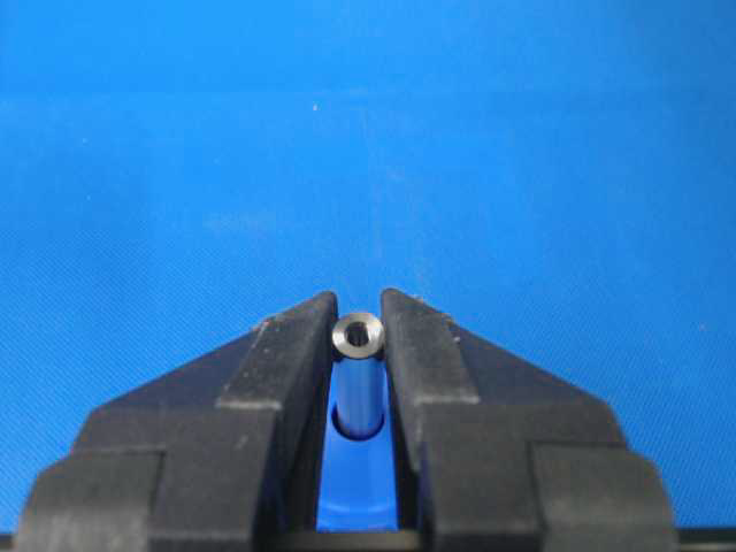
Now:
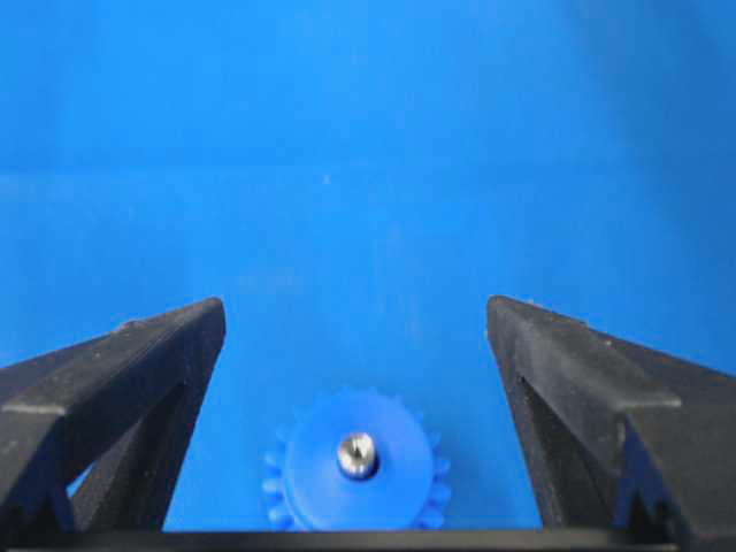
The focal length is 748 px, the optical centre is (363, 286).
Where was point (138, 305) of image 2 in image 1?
[91, 246]
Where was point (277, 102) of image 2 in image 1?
[259, 24]
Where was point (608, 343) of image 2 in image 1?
on the gripper
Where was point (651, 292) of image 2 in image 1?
[694, 237]
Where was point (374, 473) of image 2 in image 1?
[377, 438]
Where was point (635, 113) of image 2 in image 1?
[667, 42]
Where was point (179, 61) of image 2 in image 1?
out of view
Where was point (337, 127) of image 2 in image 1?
[328, 51]
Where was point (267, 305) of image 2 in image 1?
[245, 248]
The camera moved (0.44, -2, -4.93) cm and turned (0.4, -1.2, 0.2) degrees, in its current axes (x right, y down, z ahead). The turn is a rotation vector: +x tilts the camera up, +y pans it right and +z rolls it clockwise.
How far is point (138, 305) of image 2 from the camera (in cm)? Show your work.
Same point in image 1: (91, 246)
Lens distortion: small
Without the rotation = (91, 246) rotated by (-0.4, 1.2, -0.2) degrees = (109, 252)
Parallax in y = 252 − 305 = -53 px
Pixels from centre = 252 − 286 = -34 px
Depth = (focal length × move down − pixels from centre × move ahead) ÷ parallax = (748 × (-2) − (-34) × (-4.93)) ÷ (-53) = (-1496 − 167.62) ÷ (-53) = -1663.62 ÷ (-53) = 31.4 cm
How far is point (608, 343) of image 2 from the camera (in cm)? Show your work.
Same point in image 1: it moves with the camera, so can't triangulate
Estimated depth ≈ 11.1 cm
